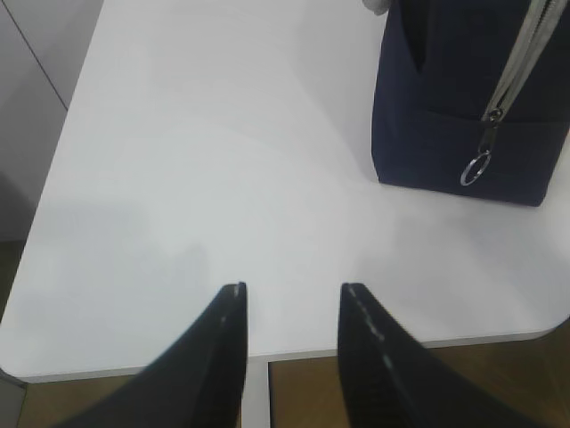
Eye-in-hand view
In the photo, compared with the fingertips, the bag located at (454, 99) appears higher.
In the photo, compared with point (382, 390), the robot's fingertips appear higher.
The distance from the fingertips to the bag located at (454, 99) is 26 cm.
